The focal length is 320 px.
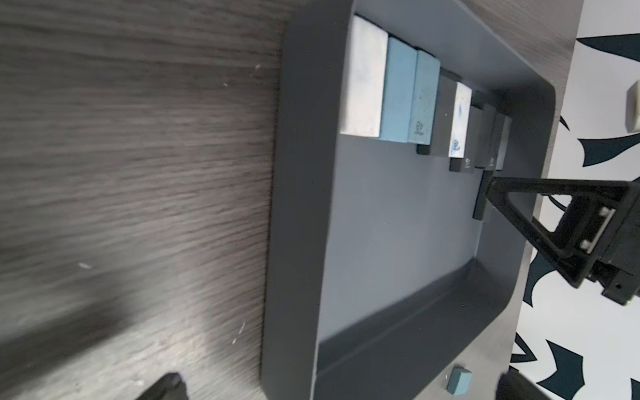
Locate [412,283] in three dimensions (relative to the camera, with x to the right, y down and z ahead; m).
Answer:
(0.068, 0.057, 0.232)

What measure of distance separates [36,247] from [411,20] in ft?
0.488

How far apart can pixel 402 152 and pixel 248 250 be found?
10.6 cm

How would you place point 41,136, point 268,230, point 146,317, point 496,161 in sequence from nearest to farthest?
point 41,136 → point 146,317 → point 268,230 → point 496,161

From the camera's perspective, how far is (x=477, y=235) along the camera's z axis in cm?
30.5

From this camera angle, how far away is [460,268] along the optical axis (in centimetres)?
29.6

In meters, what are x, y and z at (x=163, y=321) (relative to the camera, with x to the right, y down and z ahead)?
(-0.053, 0.039, 0.112)

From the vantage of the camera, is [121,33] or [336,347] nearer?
[121,33]

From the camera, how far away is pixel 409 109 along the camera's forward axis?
0.549 ft

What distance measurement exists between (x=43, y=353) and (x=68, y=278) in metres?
0.020

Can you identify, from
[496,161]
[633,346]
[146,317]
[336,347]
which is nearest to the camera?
[146,317]

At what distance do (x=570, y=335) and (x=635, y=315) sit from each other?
107 mm

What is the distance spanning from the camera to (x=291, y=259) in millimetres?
119

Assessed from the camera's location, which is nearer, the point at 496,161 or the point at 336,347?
the point at 336,347

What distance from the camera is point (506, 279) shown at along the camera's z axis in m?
0.291

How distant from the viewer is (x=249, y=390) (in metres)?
0.145

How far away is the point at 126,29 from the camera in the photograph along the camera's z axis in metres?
0.090

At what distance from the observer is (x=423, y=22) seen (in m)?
0.141

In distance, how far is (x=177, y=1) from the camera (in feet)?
0.320

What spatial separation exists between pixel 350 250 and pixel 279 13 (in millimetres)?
108

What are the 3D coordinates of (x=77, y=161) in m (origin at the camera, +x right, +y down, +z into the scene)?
(-0.063, -0.009, 0.088)

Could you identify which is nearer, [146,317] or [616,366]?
[146,317]

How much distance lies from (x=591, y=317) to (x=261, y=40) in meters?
0.703
